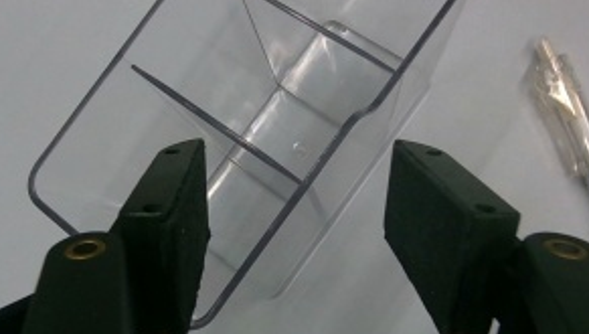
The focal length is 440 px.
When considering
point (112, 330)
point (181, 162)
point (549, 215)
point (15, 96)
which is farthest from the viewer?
point (15, 96)

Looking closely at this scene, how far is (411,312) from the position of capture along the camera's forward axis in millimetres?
182

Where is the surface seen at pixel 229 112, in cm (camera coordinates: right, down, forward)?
(-3.2, -2.6, 21.3)

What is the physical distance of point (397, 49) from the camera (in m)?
0.211

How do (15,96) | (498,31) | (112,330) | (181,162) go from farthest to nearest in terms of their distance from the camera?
(15,96) > (498,31) > (181,162) > (112,330)

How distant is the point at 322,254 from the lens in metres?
0.192

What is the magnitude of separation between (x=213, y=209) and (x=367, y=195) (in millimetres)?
71

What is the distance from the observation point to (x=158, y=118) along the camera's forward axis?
144mm

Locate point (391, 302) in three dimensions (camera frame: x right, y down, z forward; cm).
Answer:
(4.1, 5.7, 18.4)

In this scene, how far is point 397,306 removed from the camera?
0.600 feet

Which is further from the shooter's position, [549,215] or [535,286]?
[549,215]

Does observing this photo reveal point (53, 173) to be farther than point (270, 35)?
No

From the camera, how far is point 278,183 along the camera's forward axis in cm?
20.2

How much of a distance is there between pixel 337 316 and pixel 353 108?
9.4 centimetres

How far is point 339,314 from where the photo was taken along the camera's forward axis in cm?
18.5

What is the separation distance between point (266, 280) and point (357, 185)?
2.30 inches

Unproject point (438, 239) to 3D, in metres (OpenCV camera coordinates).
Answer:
(0.028, 0.014, 0.087)

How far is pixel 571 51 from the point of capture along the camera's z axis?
7.90 inches

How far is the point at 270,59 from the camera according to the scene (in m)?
0.218

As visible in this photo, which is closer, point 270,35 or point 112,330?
point 112,330

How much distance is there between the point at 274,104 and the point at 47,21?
0.144 meters

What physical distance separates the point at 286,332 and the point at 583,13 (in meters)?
0.191

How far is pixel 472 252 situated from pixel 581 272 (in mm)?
16
